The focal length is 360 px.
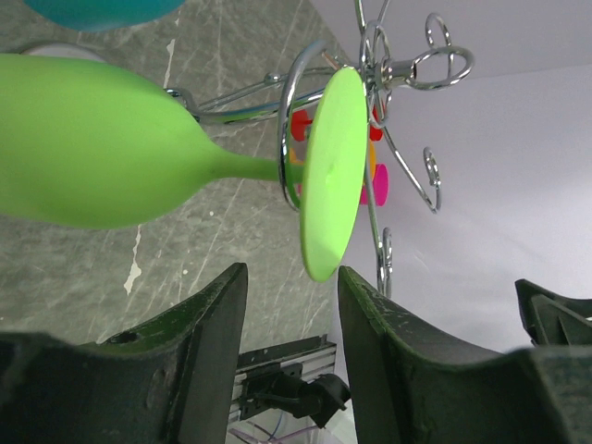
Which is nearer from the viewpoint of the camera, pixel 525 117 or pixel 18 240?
pixel 18 240

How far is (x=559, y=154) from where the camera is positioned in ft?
2.54

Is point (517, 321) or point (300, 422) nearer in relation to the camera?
point (517, 321)

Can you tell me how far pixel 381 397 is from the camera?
0.254 ft

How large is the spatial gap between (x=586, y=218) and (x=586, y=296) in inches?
6.21

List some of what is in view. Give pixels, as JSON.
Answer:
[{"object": "green wine glass", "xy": [103, 149]}]

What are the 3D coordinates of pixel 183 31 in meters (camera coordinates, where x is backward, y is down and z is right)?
(-0.474, -0.255, -0.148)

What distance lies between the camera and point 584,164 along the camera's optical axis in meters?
0.75

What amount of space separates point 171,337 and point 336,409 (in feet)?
2.00

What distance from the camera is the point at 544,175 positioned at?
782 millimetres

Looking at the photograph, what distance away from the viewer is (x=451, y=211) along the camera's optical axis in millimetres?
864

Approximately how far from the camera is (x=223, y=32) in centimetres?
53.7

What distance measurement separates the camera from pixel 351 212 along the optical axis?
15.7cm

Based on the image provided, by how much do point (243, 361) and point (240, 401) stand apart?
0.219 feet

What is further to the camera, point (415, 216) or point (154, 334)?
point (415, 216)

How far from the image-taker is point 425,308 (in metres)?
0.86

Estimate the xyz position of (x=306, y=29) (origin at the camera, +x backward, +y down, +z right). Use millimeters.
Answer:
(-738, -402, 24)

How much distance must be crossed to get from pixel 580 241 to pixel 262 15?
2.505 ft
